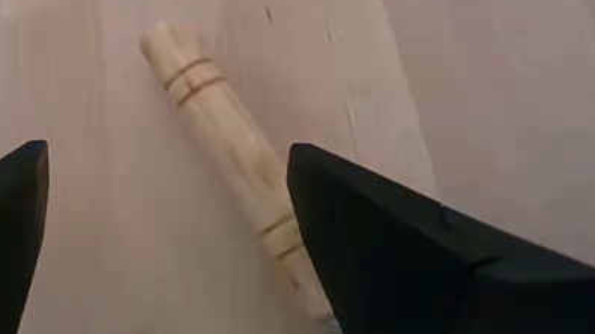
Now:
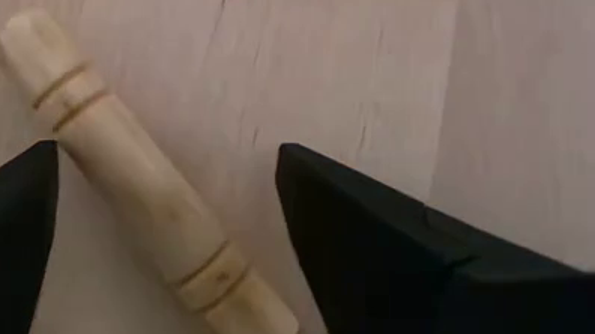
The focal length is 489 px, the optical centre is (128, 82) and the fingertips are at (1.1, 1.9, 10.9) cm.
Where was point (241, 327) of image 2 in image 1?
[306, 276]
